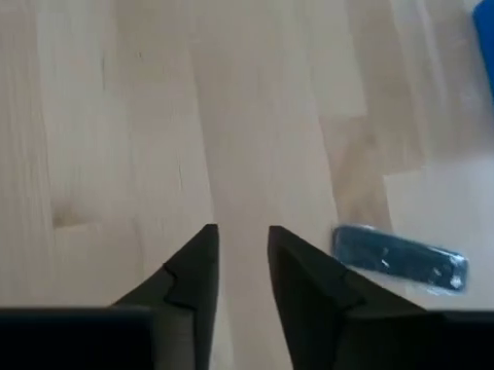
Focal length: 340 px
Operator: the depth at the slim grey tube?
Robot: 24.9 cm
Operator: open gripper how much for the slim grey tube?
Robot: 3.0 cm
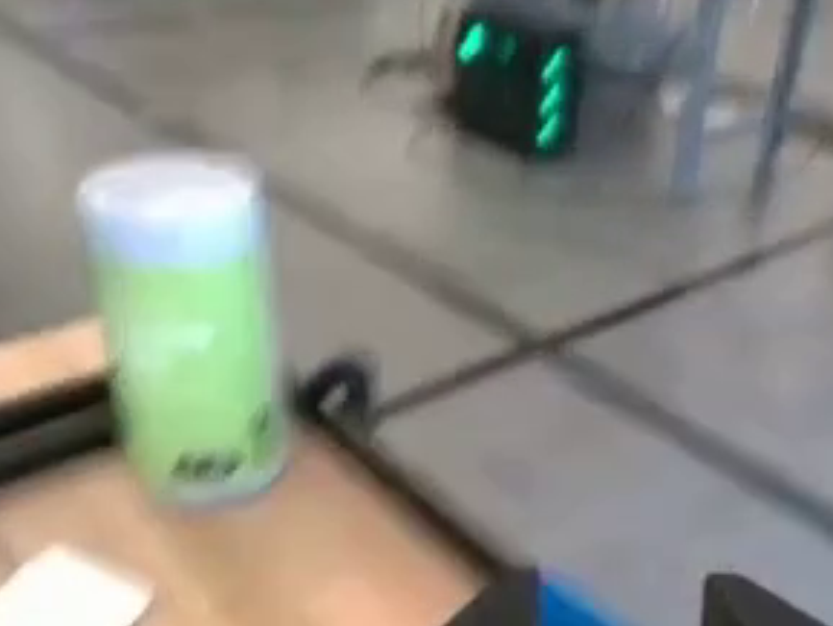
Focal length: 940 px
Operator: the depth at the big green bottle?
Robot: 56.5 cm
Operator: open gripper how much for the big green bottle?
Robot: 10.2 cm
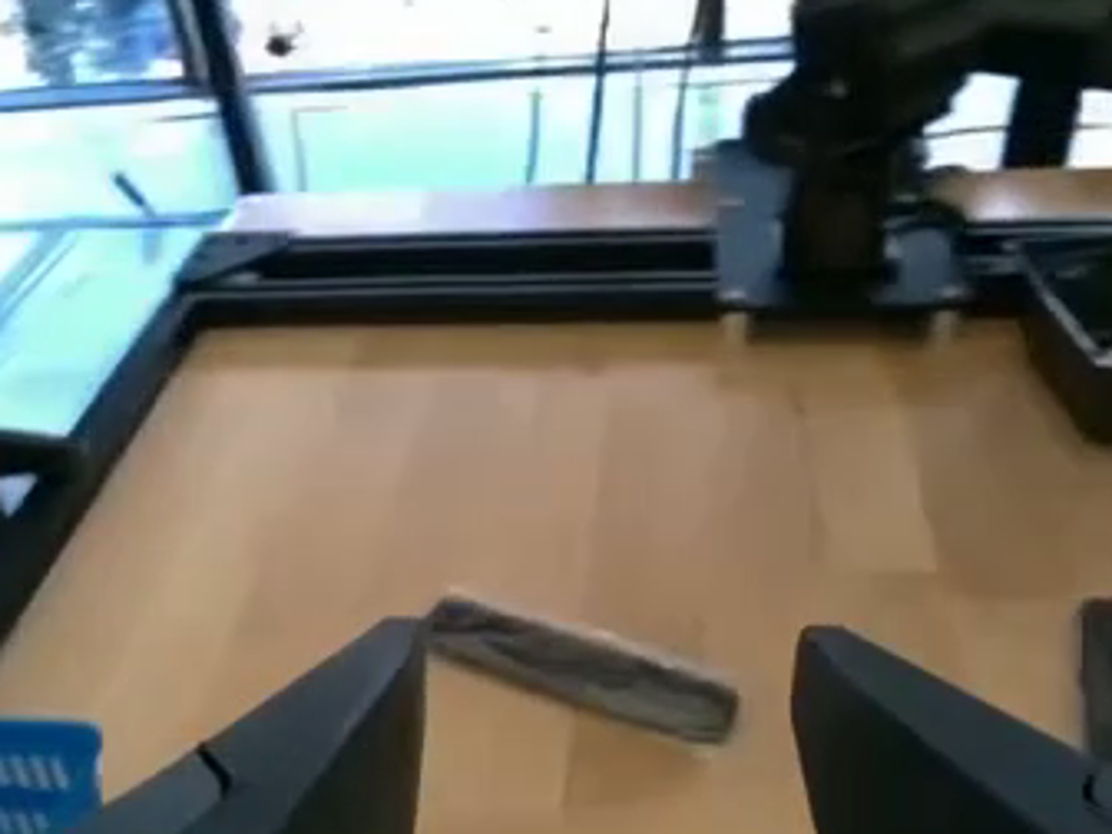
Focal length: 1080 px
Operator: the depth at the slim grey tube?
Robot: 40.3 cm
